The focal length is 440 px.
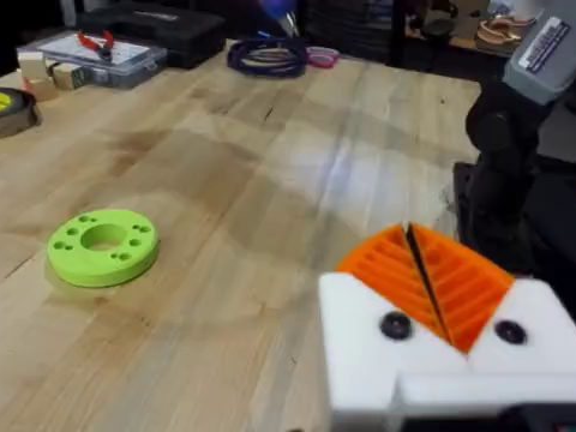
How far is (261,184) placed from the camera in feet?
1.679

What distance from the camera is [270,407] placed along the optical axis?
0.292 meters

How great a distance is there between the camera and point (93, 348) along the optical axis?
0.319 m

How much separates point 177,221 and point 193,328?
13.7cm

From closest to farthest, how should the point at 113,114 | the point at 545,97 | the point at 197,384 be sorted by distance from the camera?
the point at 197,384 → the point at 545,97 → the point at 113,114

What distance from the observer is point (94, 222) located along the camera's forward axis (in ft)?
1.317

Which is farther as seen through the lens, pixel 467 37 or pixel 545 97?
pixel 467 37

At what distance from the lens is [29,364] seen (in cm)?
30.5

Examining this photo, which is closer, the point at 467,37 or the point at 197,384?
the point at 197,384

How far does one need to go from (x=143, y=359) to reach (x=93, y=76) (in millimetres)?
531

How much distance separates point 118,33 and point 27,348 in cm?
65.1

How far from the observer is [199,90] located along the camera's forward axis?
71.8cm

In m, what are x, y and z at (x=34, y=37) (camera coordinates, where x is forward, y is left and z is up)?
(2.176, 1.234, 0.867)

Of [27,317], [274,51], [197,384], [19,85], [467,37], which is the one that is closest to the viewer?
[197,384]

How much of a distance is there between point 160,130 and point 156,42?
25.9cm

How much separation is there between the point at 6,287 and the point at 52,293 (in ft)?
0.122

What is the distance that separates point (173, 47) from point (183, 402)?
2.110 ft

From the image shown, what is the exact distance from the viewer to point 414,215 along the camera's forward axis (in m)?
0.486

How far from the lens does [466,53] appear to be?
61.55 inches

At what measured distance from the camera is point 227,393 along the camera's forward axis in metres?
0.299

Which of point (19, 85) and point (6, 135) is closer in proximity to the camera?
point (6, 135)

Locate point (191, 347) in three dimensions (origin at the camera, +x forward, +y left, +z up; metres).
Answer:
(0.326, 0.071, -0.098)

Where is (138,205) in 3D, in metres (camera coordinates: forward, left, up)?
(0.459, 0.155, 0.010)
